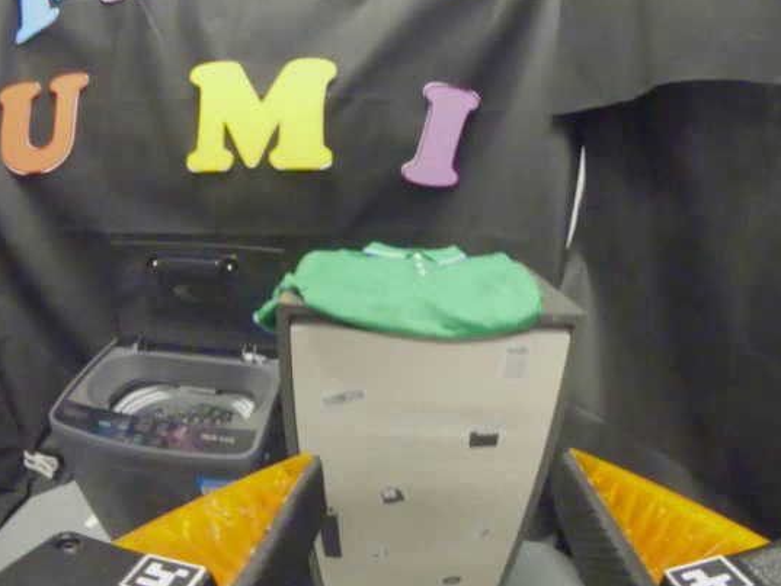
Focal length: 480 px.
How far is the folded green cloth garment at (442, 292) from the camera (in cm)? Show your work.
True size ≈ 34.5 cm
Endpoints: (278, 284), (541, 298)
Size in the image = sqrt((541 - 278)^2 + (298 - 284)^2) = 263 px
Depth = focal length * true size / size in the image = 480 * 34.5 / 263 = 63.0 cm
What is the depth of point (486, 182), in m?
1.215
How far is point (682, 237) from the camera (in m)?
0.781
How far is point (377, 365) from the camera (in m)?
0.573
